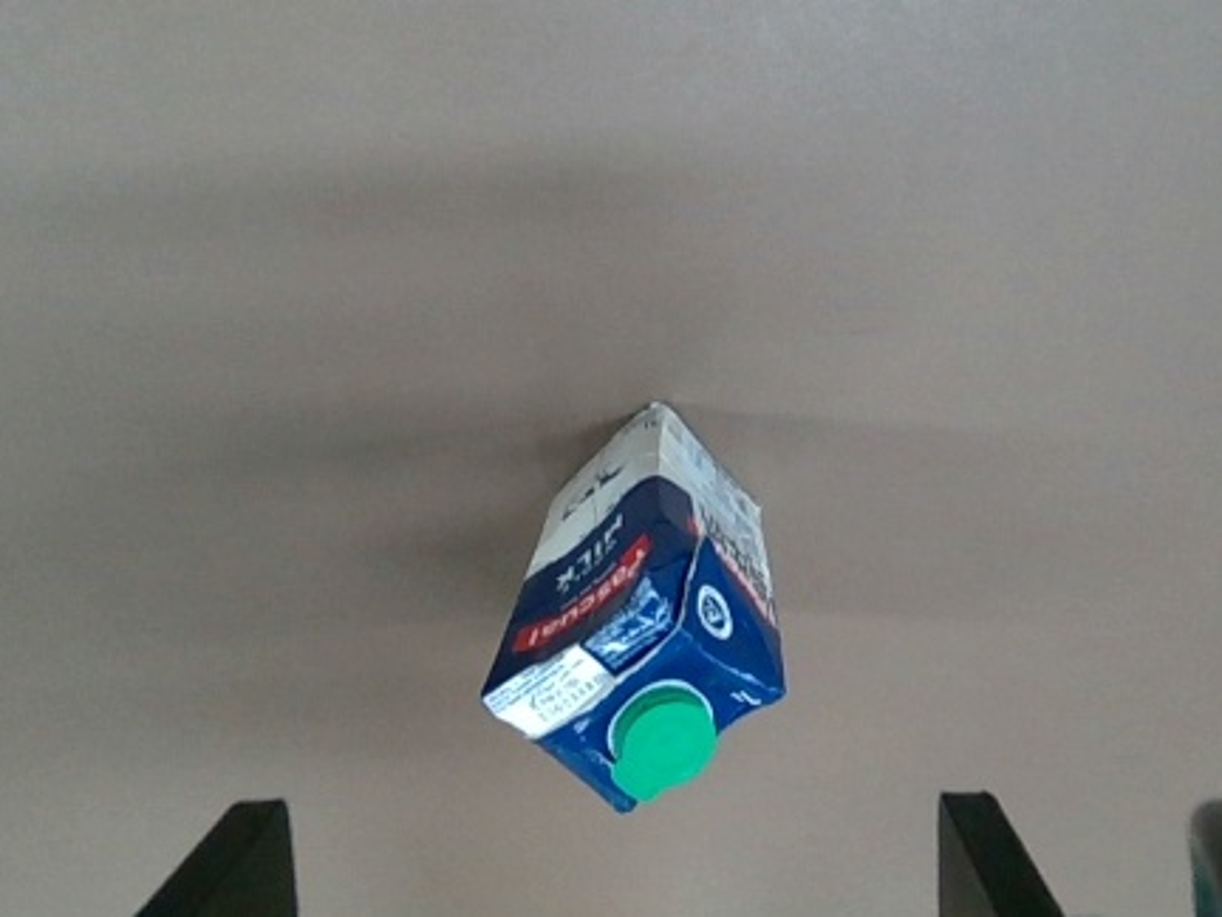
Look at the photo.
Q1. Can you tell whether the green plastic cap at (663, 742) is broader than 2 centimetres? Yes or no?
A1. yes

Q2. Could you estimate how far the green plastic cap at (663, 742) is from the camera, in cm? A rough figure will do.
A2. Its depth is about 34 centimetres.

